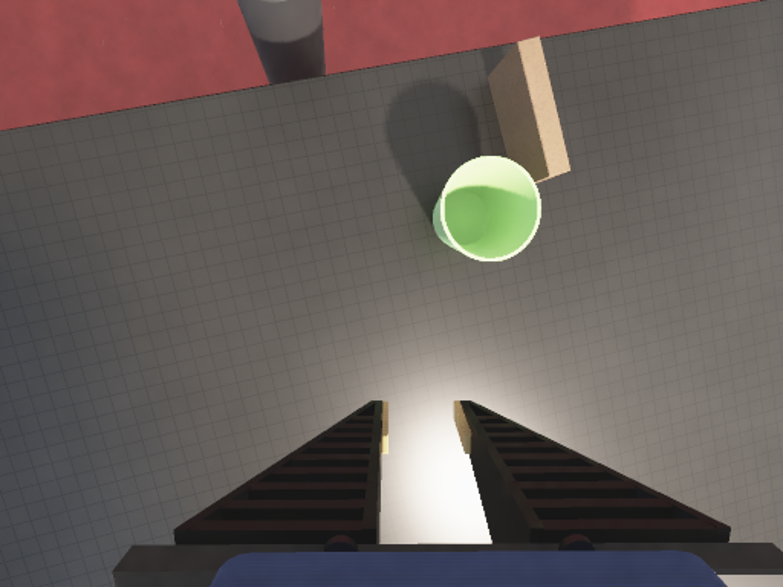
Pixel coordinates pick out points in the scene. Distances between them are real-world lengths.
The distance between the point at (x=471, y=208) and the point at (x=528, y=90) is 122 millimeters.
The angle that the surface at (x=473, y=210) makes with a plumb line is 90°.
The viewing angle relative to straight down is 9°.
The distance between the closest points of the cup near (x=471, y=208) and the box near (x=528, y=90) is 25 millimeters.
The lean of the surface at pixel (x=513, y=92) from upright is 0°.
